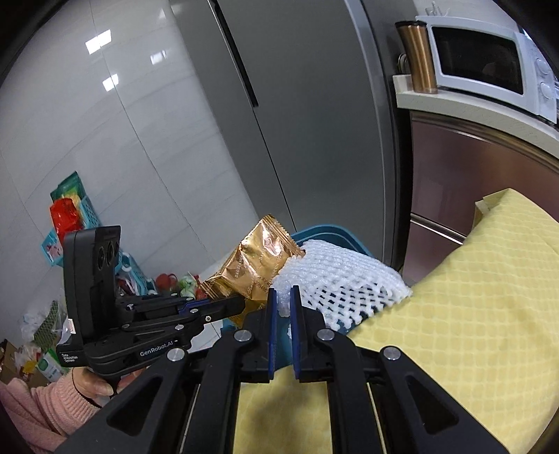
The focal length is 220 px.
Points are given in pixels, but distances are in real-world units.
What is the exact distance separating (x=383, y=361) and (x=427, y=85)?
58.7cm

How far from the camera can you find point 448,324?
112 millimetres

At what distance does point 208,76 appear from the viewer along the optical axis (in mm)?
758

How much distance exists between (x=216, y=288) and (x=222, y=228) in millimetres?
1194

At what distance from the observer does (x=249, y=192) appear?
50.89 inches

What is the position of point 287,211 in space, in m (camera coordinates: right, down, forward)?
(0.032, -0.152, 1.063)

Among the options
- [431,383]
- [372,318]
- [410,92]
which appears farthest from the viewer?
[410,92]

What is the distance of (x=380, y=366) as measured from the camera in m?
0.064

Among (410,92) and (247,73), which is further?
(247,73)

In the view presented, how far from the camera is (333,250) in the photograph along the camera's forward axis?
0.198 m

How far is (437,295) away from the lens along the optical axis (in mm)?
130

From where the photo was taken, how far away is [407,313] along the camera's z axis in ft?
0.434

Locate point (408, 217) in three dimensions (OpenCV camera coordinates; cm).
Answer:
(42.4, -8.0, 62.1)

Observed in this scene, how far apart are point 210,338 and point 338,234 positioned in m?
1.019

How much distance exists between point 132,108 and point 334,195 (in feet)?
3.468

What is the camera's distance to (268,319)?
98mm

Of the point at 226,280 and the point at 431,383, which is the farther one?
the point at 226,280
